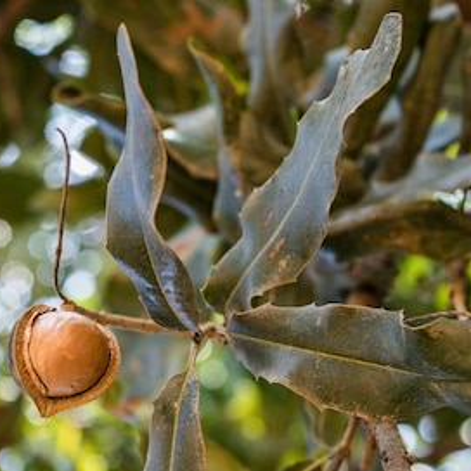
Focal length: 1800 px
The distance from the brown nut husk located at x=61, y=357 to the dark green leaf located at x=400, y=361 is 0.099 m.
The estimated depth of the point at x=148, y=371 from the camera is 0.765 m.
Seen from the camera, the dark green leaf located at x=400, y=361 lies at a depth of 0.512 m.
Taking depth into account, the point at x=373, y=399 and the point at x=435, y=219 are 0.137 m apart.
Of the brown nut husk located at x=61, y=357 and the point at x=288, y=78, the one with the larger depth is the point at x=288, y=78.
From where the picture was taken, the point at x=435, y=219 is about 0.631 m away.
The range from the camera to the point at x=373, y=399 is 0.512 m.
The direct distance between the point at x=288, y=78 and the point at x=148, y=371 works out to 0.138 m.
